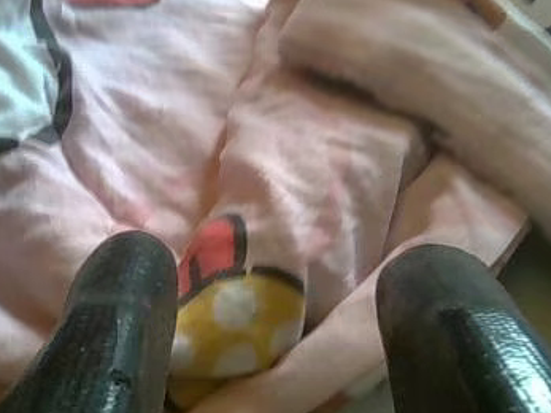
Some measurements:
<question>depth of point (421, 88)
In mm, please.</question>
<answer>249 mm.</answer>
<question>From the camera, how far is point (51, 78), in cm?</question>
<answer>29.5 cm.</answer>
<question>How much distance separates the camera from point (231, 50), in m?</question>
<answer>0.337 m.</answer>
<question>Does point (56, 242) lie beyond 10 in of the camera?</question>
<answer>No.</answer>
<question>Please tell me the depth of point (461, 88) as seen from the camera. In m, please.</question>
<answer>0.248 m.</answer>
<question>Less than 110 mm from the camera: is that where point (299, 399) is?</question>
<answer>No.</answer>
